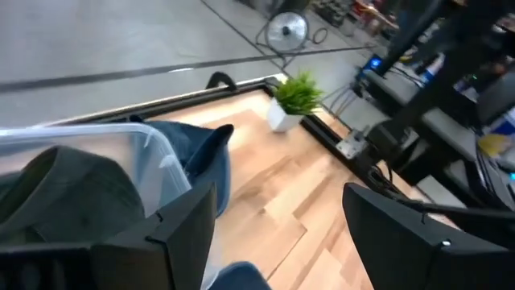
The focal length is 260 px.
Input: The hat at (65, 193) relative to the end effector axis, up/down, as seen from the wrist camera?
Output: down: 7.3 centimeters
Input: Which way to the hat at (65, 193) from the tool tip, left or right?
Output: left
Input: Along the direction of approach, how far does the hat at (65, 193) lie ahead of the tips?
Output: 12.4 centimeters
